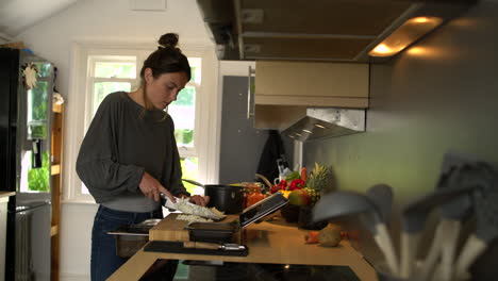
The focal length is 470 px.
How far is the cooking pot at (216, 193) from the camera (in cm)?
194.0
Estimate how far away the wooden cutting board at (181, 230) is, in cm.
153.5
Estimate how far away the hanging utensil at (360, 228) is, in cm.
57.7
